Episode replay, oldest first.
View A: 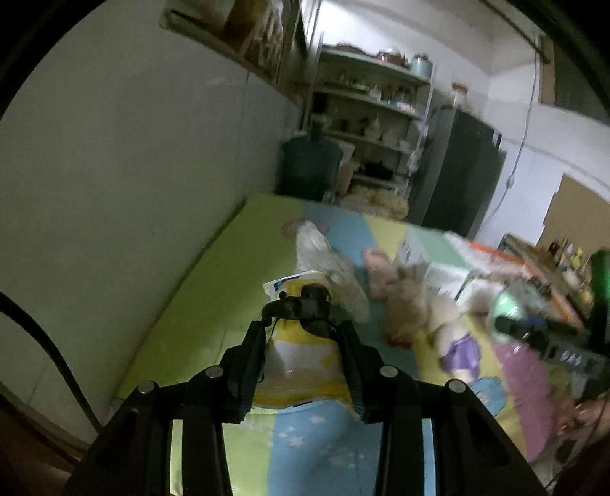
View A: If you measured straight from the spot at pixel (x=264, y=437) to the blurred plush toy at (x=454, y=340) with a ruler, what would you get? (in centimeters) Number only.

18.3

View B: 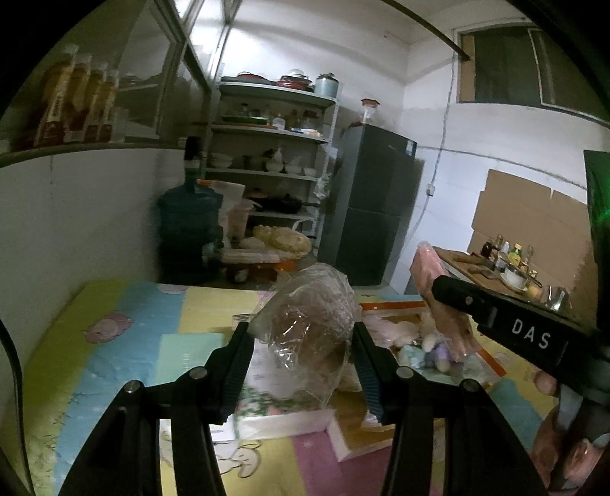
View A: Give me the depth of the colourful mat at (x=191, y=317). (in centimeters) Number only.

20.0

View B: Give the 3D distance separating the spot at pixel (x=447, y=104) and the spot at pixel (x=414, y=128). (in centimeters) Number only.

51.2

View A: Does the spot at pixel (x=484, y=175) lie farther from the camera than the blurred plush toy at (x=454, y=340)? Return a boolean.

True

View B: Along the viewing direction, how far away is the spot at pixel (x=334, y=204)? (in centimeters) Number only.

212.5

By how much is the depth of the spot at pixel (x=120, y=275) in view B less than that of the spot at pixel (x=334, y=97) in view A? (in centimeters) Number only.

120.2

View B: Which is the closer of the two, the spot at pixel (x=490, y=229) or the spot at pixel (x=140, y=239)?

spot at pixel (x=140, y=239)

